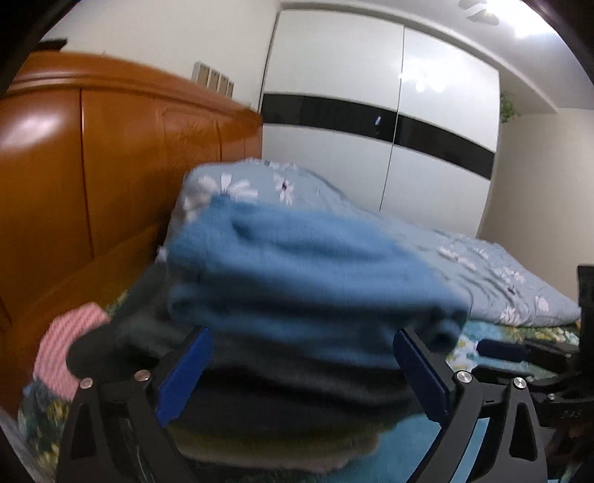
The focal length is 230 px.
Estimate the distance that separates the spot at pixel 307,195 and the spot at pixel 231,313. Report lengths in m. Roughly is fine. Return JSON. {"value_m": 0.93}
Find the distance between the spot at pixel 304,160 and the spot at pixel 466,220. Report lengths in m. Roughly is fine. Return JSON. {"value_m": 1.53}
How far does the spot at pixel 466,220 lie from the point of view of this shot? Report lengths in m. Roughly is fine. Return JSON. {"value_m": 1.65}
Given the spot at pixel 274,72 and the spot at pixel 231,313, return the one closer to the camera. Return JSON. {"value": "spot at pixel 231,313"}
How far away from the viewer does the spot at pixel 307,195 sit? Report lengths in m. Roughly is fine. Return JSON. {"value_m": 1.00}
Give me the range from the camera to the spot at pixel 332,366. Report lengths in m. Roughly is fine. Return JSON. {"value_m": 0.14}
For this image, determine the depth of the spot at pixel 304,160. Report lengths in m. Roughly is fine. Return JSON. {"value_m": 1.68}
